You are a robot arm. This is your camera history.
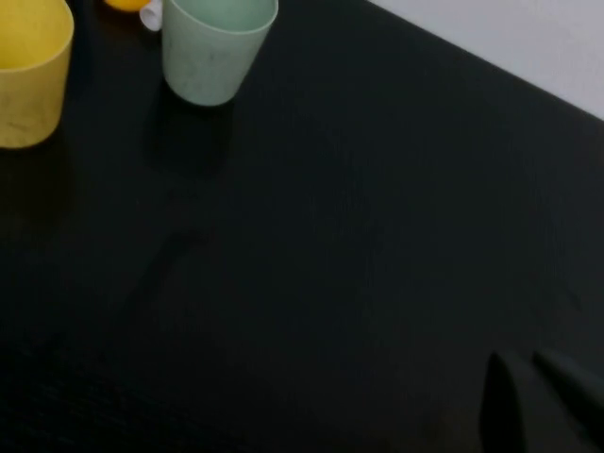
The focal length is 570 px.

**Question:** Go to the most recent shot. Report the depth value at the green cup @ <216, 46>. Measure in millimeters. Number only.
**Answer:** 390

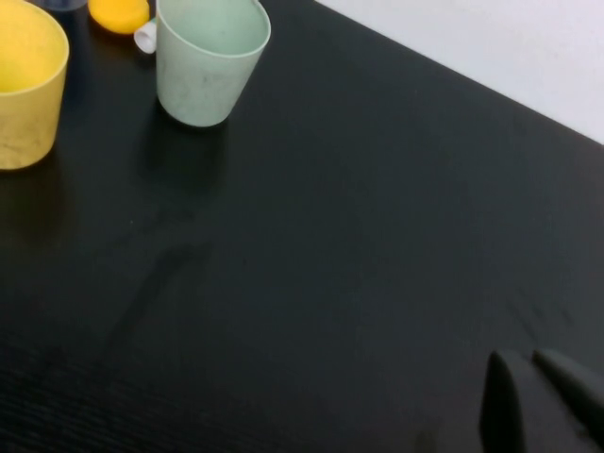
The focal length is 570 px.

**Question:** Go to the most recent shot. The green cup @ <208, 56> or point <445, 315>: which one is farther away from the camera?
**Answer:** point <445, 315>

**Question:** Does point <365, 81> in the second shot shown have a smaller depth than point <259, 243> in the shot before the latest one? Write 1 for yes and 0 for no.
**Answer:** 0

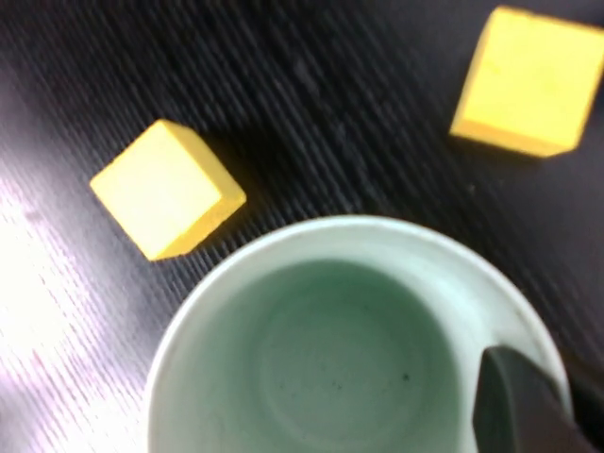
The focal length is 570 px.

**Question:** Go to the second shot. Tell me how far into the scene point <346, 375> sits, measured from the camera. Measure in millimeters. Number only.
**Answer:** 392

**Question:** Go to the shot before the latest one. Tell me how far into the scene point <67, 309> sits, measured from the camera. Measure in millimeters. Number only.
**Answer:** 351

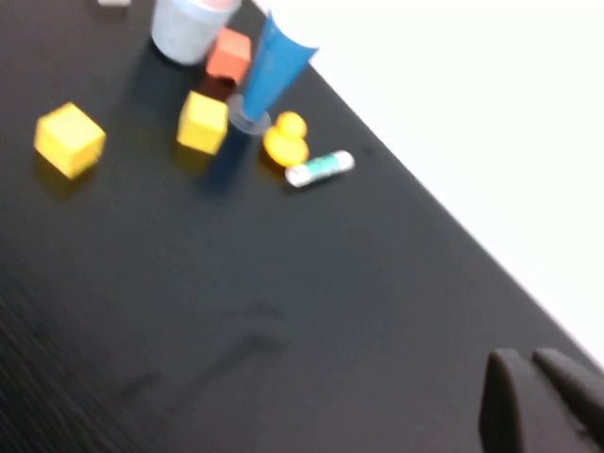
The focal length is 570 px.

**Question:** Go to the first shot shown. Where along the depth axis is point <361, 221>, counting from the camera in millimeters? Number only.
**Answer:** 453

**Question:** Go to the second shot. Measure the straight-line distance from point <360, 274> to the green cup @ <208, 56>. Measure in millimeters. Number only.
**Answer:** 195

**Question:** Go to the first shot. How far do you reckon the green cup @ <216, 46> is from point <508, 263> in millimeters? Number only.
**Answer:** 295

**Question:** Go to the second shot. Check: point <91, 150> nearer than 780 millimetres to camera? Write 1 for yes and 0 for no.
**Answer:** 1

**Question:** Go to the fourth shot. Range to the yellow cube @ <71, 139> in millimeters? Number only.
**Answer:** 467

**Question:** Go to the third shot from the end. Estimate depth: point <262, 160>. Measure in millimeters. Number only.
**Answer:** 466

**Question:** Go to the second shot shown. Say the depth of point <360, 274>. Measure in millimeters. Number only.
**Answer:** 441

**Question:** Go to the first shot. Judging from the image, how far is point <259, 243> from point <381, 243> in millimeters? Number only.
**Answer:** 101

